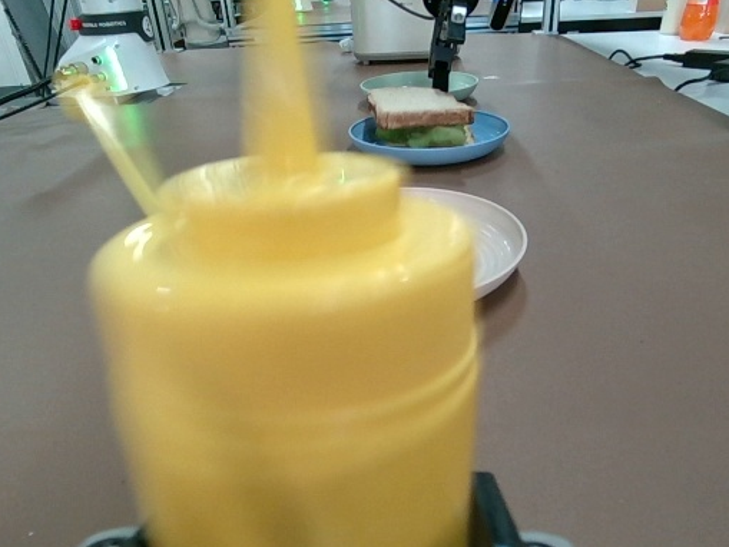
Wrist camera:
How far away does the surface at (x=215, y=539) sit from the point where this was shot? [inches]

about 4 inches

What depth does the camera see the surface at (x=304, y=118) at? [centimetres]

about 10 centimetres

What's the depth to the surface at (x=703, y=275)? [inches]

about 15 inches

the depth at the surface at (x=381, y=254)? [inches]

about 4 inches

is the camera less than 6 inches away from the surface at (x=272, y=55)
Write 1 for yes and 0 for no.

1

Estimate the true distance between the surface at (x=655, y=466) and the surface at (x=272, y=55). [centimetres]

about 24 centimetres

